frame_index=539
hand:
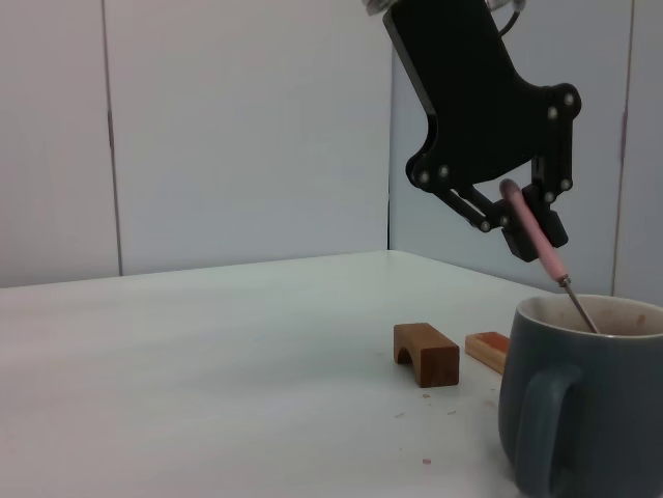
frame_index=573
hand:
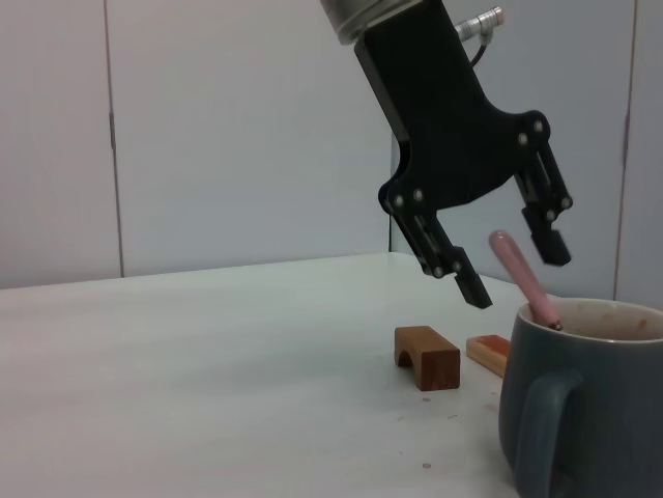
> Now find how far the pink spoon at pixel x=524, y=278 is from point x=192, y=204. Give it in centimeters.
~59.5cm
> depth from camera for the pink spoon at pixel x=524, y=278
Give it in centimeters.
~33.5cm
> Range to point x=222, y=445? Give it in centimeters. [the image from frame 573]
~37.1cm
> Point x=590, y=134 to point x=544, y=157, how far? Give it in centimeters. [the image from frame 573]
~38.5cm
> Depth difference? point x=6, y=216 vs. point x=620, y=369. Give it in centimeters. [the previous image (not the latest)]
~47.0cm
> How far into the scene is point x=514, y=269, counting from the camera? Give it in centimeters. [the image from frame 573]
~33.4cm
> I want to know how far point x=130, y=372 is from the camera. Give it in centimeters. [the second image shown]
~48.6cm
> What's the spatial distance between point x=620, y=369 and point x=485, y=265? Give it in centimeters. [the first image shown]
~56.2cm
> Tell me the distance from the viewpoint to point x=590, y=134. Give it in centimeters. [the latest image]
~66.8cm
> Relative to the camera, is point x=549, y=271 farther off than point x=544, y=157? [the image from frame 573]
yes
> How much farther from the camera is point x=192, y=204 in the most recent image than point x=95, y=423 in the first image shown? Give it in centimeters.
44.9cm
